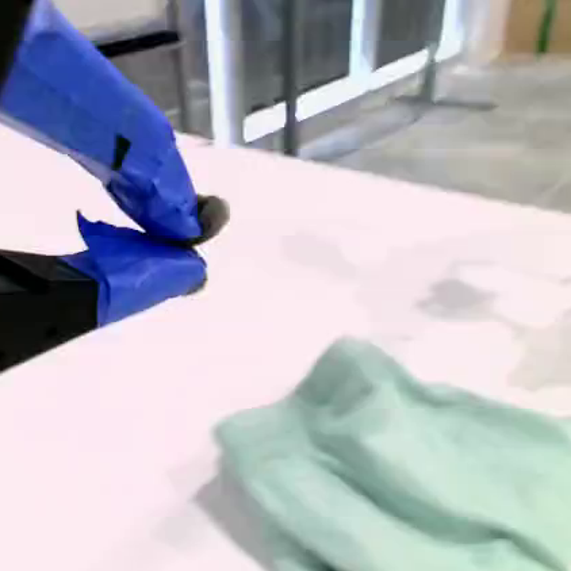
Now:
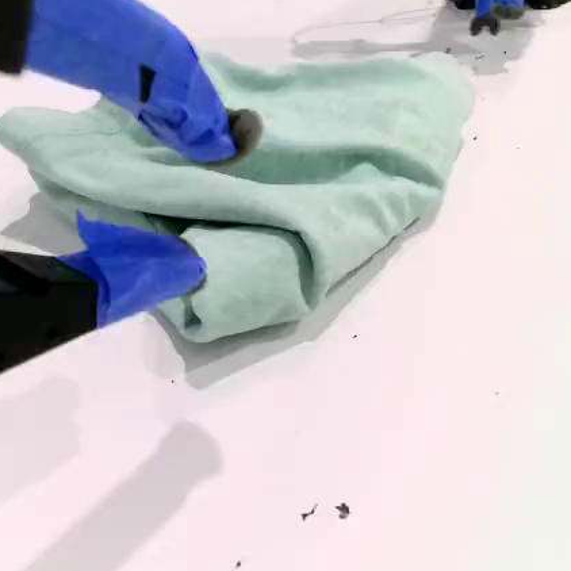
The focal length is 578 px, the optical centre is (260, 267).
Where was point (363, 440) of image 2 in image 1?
out of view
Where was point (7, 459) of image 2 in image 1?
out of view
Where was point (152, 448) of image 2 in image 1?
out of view
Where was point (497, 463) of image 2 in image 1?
out of view
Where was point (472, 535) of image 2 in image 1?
out of view
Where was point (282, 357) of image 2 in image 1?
out of view
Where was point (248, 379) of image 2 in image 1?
out of view
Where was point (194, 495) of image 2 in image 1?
out of view
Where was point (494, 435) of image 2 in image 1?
out of view
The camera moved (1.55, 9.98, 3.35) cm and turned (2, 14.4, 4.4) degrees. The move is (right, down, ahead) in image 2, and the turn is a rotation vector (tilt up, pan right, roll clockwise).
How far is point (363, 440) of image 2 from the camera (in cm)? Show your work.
Same point in image 1: out of view, so can't triangulate
Depth by eye: about 13.7 cm
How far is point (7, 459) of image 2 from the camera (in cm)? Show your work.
Same point in image 1: out of view, so can't triangulate
Depth by eye: about 13.9 cm
